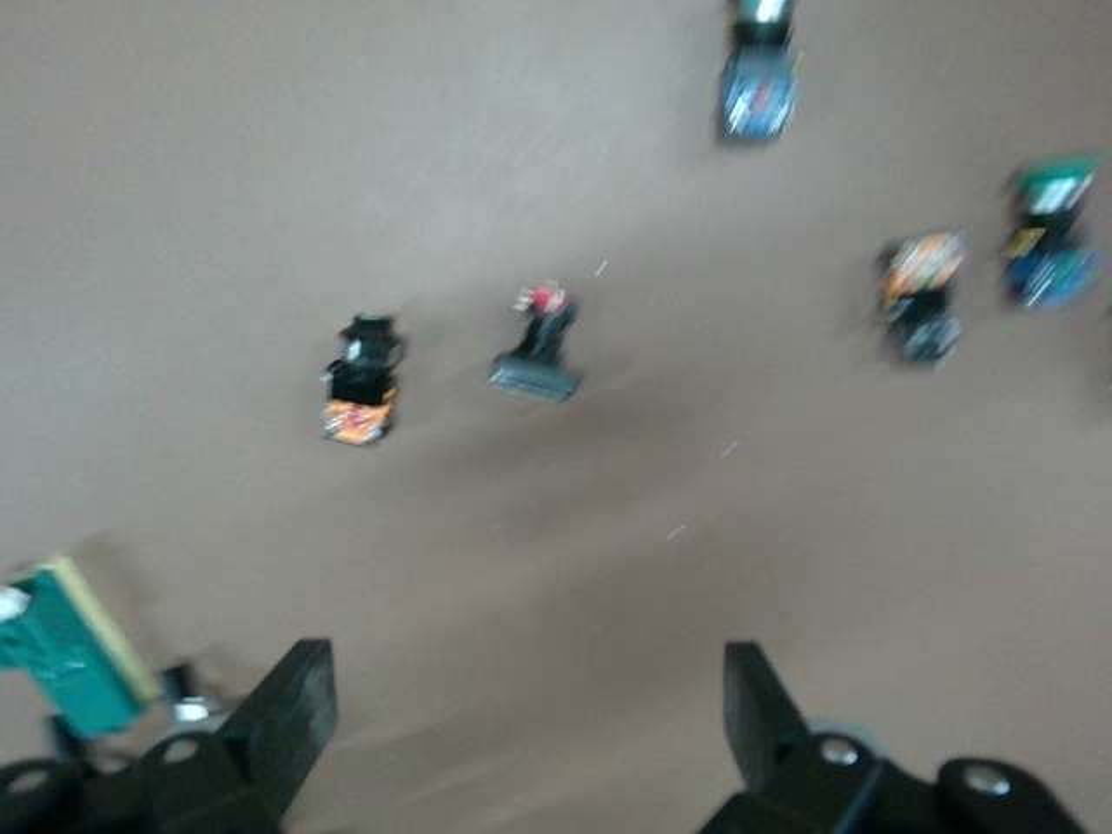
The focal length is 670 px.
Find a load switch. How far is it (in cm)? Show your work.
Location: (70, 652)
Endpoints: (12, 580), (120, 729)
Apparent span = sqrt((120 - 12)^2 + (729 - 580)^2) = 184 px
True span: about 12.4 cm
Depth = focal length * true span / apparent span = 670 * 12.4 / 184 = 45.2 cm
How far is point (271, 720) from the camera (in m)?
0.124
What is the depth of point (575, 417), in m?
0.437
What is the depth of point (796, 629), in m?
0.485
